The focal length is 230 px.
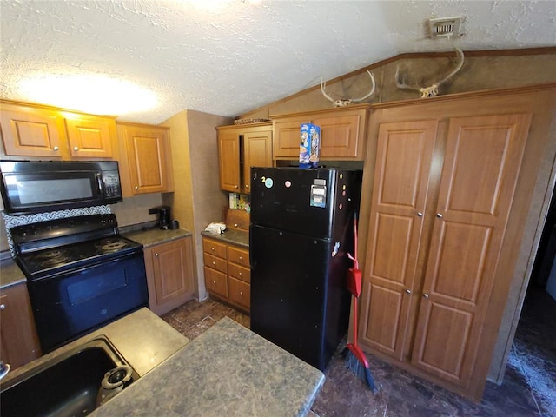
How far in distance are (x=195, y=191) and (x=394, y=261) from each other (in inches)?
81.5

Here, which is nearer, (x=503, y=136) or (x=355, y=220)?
(x=503, y=136)

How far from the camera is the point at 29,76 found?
146 cm

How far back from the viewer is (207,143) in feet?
8.55

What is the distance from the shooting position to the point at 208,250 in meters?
2.68

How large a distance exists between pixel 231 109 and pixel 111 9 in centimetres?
150

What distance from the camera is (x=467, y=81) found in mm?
1621

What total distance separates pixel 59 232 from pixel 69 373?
1782 millimetres

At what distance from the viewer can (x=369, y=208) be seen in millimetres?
1811

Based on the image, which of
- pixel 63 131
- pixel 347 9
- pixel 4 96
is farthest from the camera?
pixel 63 131

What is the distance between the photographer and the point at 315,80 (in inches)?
83.5

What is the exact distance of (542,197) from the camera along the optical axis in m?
1.42

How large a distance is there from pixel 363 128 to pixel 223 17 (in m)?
1.12

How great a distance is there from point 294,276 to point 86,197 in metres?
1.96

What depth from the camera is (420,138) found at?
1538mm

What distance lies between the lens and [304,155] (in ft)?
5.79

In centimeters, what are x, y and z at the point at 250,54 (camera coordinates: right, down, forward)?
(-19, -106, 159)

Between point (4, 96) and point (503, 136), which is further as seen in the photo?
point (4, 96)

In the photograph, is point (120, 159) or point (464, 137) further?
point (120, 159)

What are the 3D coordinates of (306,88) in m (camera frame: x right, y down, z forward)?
(0.28, -1.18, 2.27)

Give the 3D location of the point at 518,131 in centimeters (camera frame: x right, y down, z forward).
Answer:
(132, -42, 128)

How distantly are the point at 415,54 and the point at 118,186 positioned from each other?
2.80m

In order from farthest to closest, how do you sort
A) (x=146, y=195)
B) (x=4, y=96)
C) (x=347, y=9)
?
1. (x=146, y=195)
2. (x=4, y=96)
3. (x=347, y=9)
